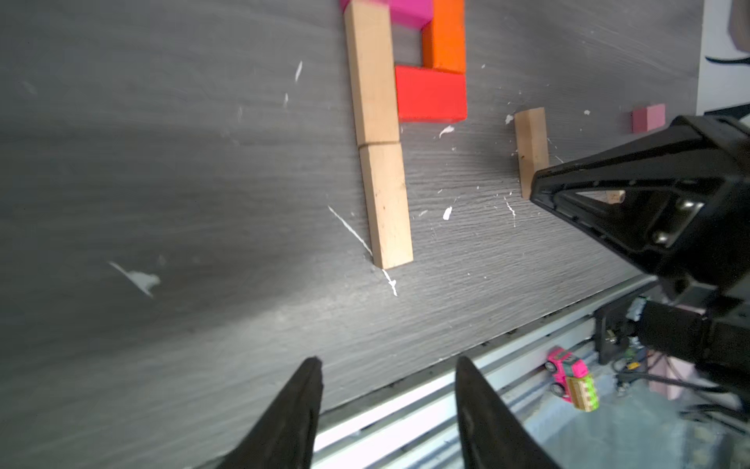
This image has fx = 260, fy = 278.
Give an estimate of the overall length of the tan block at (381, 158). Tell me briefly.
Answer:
7.5 cm.
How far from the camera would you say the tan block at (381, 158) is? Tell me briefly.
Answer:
Close to 16.6 cm.
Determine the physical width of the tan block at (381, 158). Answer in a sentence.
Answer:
It measures about 2.7 cm.
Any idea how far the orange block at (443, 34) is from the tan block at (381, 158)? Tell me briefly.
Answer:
Around 9.5 cm.
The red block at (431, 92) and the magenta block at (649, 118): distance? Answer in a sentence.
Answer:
I'd say 36.9 cm.
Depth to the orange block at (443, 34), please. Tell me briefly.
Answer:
Depth: 18.0 cm.
